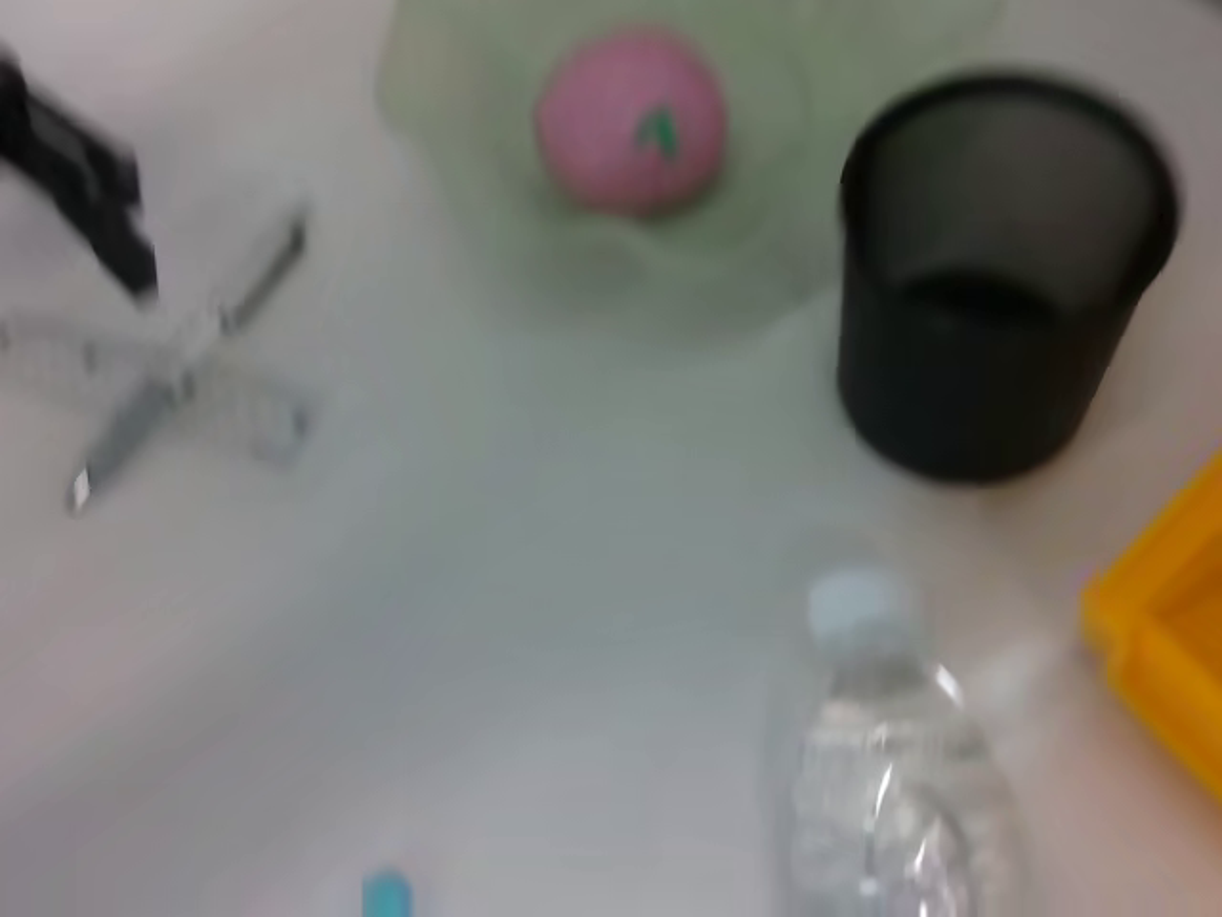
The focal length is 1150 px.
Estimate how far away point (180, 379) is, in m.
0.42
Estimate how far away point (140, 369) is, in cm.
43.3
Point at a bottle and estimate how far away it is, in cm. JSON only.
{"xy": [898, 822], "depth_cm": 32.6}
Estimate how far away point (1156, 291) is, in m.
0.39
